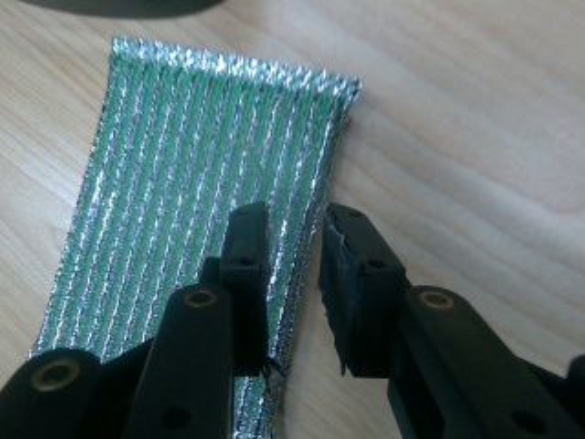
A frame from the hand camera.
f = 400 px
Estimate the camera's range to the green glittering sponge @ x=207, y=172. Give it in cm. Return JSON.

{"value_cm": 14.8}

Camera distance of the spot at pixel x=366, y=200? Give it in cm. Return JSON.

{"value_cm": 14.5}

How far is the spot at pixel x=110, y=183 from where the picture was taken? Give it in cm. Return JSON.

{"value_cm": 15.0}

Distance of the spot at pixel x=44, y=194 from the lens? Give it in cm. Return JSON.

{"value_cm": 15.3}

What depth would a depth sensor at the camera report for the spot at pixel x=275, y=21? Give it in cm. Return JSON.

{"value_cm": 15.3}

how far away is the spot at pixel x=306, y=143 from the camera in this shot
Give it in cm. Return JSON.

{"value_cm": 14.6}

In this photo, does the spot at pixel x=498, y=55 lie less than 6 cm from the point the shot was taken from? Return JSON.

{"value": false}

